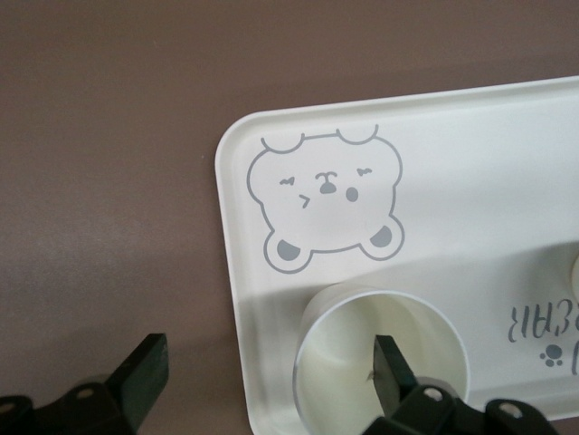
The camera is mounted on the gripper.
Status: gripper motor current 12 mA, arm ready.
For this image, determine the depth of the spot at <63, 326>. Measure in mm. Digits only.

225

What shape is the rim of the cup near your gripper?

The rim of the cup is round.

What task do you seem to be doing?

I seem to be reaching for a white cup to grasp it.

Guess how far the tray at <451, 181> is from the lens. Measure in mm. Digits only.

237

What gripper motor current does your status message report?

12 mA

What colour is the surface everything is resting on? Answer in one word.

Brown

